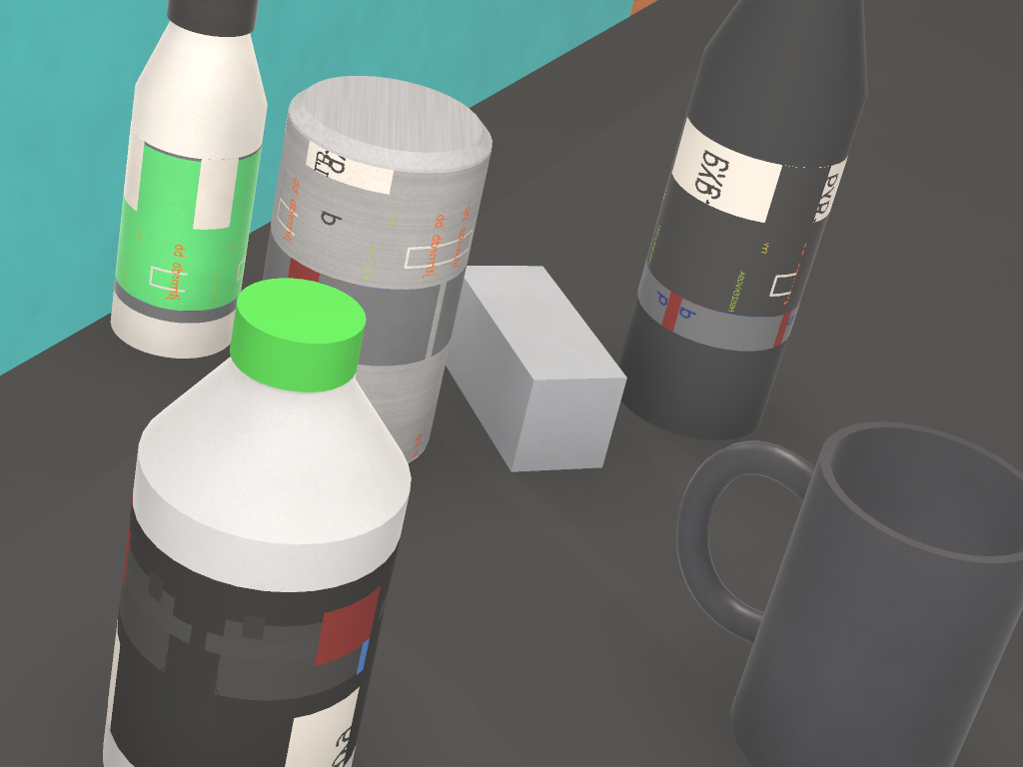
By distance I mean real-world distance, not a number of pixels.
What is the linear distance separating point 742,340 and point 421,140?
0.162 m

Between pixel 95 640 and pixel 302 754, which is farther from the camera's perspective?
pixel 95 640

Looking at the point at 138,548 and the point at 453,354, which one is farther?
the point at 453,354

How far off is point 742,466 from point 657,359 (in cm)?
15.2

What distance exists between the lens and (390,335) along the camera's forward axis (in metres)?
0.575

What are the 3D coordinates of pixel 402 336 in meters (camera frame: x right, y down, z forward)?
(-0.035, -0.015, 0.578)

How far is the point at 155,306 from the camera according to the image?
0.638 m

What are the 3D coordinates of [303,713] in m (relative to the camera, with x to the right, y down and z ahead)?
(-0.051, 0.081, 0.437)

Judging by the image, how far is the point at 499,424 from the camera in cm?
63.9

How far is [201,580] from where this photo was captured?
0.413 meters

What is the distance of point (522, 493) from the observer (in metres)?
0.620

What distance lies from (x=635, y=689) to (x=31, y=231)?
608 mm

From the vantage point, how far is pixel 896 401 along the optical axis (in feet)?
2.409

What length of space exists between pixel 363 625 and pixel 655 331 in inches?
10.19

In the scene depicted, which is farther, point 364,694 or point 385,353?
point 385,353

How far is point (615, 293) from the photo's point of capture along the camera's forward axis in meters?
0.767

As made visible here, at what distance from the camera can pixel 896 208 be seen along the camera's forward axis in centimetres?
91.5

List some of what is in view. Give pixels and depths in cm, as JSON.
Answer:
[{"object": "mug", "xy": [868, 595], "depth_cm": 47.7}]
